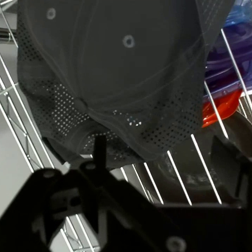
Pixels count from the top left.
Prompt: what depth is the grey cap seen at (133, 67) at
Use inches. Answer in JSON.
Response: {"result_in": 7.0}

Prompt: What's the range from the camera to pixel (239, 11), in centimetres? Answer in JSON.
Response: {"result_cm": 39.1}

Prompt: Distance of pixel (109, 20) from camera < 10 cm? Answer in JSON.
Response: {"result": false}

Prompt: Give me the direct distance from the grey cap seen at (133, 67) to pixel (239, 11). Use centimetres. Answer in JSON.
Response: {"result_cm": 29.9}

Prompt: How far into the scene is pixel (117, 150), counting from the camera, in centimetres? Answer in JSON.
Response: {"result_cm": 20.2}

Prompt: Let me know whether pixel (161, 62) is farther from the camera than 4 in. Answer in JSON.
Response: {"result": true}

